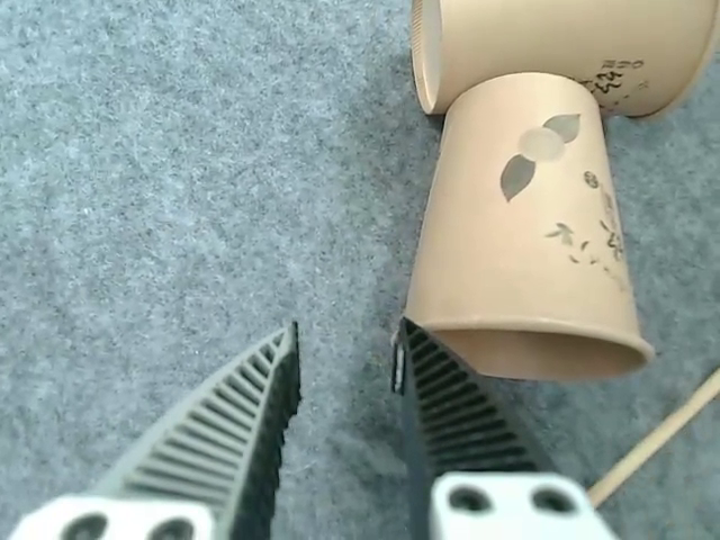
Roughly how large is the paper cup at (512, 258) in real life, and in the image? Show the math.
Real span ≈ 9.1 cm
Endpoints: (474, 88), (539, 378)
Span in the image = √((539 - 474)² + (378 - 88)²) = 297 px
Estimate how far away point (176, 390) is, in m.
0.161
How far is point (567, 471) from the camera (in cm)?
17.5
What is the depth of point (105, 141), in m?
0.172
